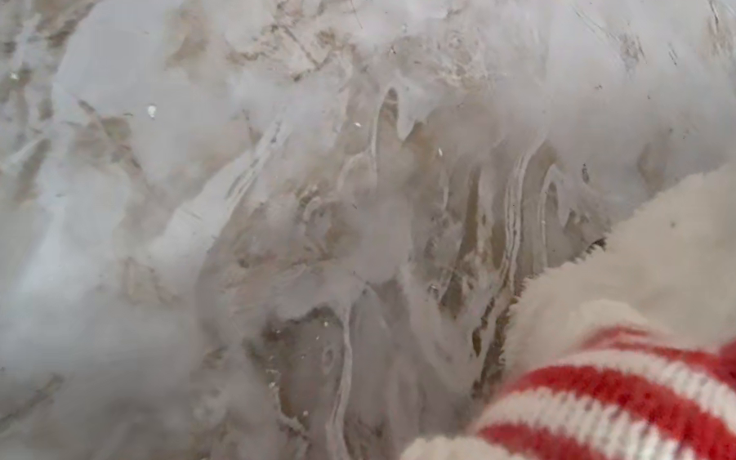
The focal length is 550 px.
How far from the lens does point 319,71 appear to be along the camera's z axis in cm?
21.1

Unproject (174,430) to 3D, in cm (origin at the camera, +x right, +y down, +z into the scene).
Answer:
(-5.3, 5.2, 14.8)

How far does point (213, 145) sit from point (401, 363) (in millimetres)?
94

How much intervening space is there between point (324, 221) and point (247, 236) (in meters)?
0.029

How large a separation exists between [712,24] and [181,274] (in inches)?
17.40

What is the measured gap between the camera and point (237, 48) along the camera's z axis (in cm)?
19.4

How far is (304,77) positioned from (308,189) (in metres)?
0.042

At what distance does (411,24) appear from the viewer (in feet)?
0.807

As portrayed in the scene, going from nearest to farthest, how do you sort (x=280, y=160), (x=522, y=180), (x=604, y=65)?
(x=280, y=160) < (x=522, y=180) < (x=604, y=65)

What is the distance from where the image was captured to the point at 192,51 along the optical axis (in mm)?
185

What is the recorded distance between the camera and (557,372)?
0.095 metres

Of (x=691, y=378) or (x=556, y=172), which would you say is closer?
(x=691, y=378)

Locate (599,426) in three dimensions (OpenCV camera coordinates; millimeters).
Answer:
(35, 28, 82)

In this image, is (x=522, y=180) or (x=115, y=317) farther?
(x=522, y=180)

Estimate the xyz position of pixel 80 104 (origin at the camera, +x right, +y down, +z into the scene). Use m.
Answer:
(-0.084, -0.033, 0.160)

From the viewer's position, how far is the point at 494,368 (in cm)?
21.6

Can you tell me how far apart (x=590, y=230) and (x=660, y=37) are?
6.97 inches

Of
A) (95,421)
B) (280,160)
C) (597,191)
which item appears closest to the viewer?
(95,421)

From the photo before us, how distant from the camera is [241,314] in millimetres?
168

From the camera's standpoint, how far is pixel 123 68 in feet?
0.560

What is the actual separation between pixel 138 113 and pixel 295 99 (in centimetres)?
5.6

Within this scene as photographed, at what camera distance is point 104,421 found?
14.0cm

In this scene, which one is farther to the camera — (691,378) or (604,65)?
(604,65)
